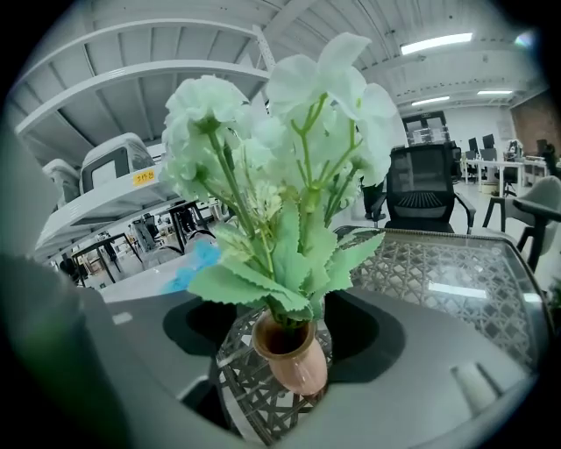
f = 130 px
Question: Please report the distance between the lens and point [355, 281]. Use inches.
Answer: Depth: 10.4in.

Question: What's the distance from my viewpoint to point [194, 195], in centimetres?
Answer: Point [194, 195] sits about 6.5cm away.

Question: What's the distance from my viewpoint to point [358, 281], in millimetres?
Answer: Close to 261mm.

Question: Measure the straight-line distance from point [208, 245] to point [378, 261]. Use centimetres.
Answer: They're about 63.8cm apart.

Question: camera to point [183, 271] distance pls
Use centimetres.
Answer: Somewhere near 39.9cm.

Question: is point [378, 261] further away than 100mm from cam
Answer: Yes.

